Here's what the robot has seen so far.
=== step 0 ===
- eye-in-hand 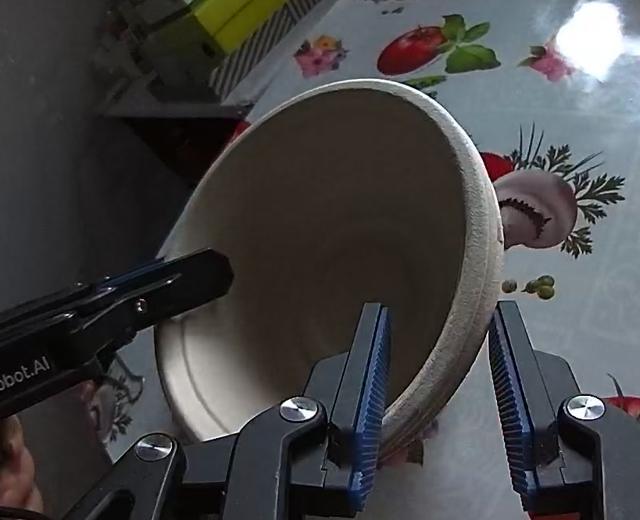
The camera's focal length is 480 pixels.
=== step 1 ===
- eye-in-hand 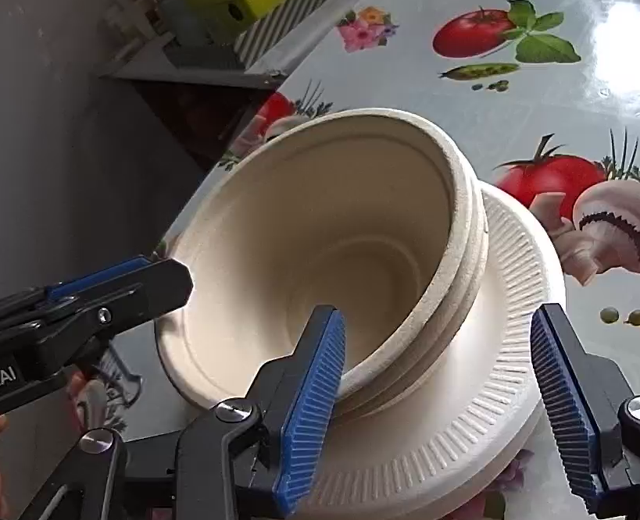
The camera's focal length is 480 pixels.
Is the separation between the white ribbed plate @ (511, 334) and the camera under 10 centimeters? No
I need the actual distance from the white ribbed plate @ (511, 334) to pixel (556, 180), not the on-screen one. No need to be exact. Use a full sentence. Measured in 3D, the distance from the white ribbed plate @ (511, 334) to pixel (556, 180) is 10 centimeters.
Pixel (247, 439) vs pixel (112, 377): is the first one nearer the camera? Yes
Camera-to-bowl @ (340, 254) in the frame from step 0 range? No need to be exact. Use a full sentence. The distance from the camera to the bowl @ (340, 254) in the frame from step 0 is 19 centimeters.
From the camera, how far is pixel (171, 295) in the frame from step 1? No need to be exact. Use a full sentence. Relative to the camera, pixel (171, 295) in the frame from step 1 sits at a depth of 17 centimeters.
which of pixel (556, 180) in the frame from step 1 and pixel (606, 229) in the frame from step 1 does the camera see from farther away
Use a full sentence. Looking at pixel (556, 180) in the frame from step 1 and pixel (606, 229) in the frame from step 1, the one further back is pixel (556, 180) in the frame from step 1.
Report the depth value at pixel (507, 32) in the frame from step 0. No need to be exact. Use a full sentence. The z-distance from the camera to pixel (507, 32) in the frame from step 0 is 31 centimeters.
